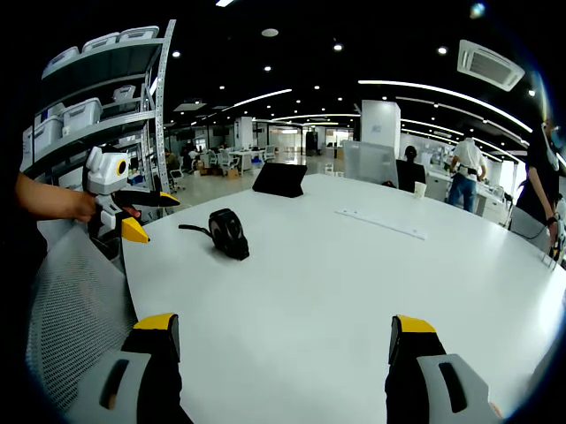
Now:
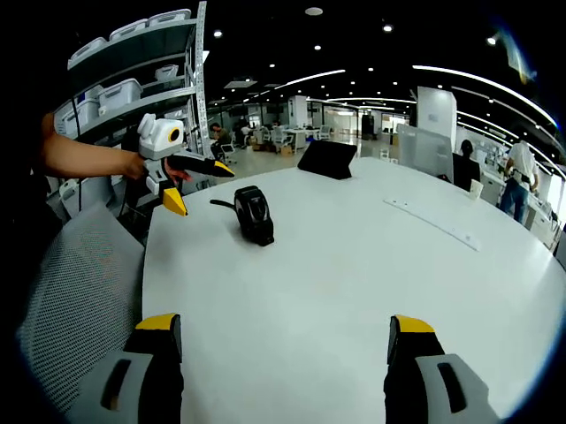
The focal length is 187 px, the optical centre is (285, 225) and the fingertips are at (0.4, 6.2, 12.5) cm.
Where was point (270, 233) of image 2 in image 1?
[246, 249]
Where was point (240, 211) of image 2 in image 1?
[217, 231]
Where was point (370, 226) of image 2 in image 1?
[329, 234]
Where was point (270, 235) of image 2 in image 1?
[246, 250]
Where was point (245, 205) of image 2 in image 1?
[222, 225]
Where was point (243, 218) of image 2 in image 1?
[220, 237]
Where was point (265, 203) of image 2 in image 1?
[239, 223]
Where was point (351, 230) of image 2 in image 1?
[314, 238]
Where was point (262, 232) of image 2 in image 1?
[238, 248]
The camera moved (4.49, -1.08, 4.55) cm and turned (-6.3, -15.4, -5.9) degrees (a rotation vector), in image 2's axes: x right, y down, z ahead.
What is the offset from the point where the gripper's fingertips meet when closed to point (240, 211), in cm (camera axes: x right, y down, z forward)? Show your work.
In image 1: (217, 231)
Lens distortion: too large to triangulate
Depth: about 33.8 cm
Right of the camera = (x - centre x) * depth / focal length = (240 - 285) * 33.8 / 187 = -8.1 cm
Down from the camera = (y - centre y) * depth / focal length = (211 - 225) * 33.8 / 187 = -2.5 cm
From the fingertips = (right, down, depth) - fingertips = (-8.1, -2.5, 33.8) - (0.4, 6.2, 12.5) = (-8.5, -8.7, 21.3) cm
Would the fingertips close on that exact spot? no
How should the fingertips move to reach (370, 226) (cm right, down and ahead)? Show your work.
In image 1: (329, 234)
Lens distortion: too large to triangulate
Depth: about 33.3 cm
Right of the camera: about 16.3 cm
Down from the camera: about 0.3 cm
From the fingertips = (right, down, depth) - fingertips = (16.3, 0.3, 33.3) - (0.4, 6.2, 12.5) = (15.9, -5.9, 20.8) cm
Would the fingertips close on that exact spot? no
